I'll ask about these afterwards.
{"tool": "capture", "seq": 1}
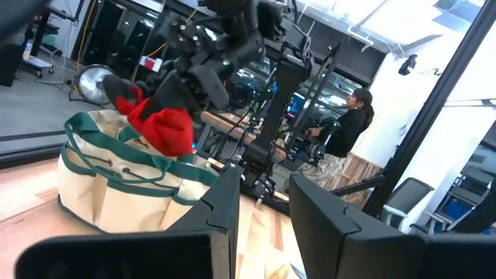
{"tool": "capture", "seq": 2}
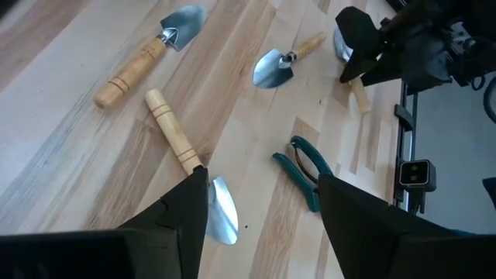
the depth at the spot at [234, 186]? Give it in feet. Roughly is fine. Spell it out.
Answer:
One foot.
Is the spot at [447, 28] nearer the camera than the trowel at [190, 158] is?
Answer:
No.
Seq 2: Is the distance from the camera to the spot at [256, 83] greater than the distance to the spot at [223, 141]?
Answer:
Yes.
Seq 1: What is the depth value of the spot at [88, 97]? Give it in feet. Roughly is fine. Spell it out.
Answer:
Eleven feet.
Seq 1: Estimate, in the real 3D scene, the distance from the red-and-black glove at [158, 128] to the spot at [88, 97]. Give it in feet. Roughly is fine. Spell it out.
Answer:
Twelve feet.
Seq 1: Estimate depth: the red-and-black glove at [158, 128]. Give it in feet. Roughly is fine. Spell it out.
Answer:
One foot.
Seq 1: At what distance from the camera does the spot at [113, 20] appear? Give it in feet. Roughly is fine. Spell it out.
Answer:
Fifteen feet.
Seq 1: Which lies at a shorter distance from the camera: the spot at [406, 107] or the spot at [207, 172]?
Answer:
The spot at [207, 172].
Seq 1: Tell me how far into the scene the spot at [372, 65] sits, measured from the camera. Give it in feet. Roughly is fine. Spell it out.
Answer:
Fifteen feet.
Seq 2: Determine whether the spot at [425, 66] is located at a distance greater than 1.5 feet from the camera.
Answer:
No.
